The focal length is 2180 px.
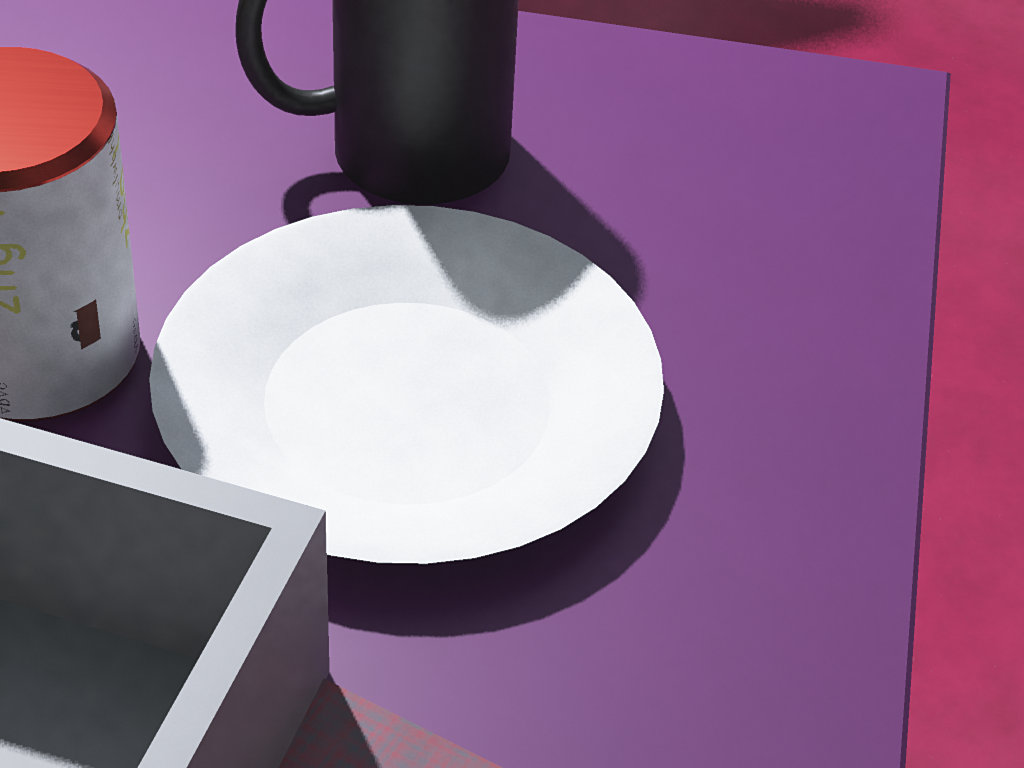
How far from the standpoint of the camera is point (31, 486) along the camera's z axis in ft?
2.120

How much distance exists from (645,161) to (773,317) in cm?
10.0

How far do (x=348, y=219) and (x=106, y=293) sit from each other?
0.114 metres

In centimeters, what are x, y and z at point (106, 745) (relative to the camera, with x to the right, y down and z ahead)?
(-12.2, 10.8, 65.3)

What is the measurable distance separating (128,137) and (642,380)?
247 millimetres

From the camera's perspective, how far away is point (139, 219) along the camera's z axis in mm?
831

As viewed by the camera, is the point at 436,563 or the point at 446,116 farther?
the point at 446,116

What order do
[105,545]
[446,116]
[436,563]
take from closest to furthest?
[105,545] < [436,563] < [446,116]

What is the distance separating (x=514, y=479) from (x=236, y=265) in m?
0.137

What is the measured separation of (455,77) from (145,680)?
26.1 cm

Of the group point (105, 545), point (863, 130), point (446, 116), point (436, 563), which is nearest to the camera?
point (105, 545)

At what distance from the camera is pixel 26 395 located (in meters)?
0.738

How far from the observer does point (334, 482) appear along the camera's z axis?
73.3 centimetres

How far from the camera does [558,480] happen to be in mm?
727

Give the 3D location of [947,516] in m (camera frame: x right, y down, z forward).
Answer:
(0.373, 0.114, 1.865)

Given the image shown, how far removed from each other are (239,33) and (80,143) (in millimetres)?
142

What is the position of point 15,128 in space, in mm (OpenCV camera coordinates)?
(-158, -81, 692)

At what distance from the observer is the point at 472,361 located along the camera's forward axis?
77.7 centimetres

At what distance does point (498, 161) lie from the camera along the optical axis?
85.1cm

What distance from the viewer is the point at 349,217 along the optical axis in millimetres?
809

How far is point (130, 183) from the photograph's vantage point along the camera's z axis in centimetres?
84.6

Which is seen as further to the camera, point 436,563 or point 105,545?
point 436,563

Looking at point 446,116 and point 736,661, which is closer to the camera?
point 736,661
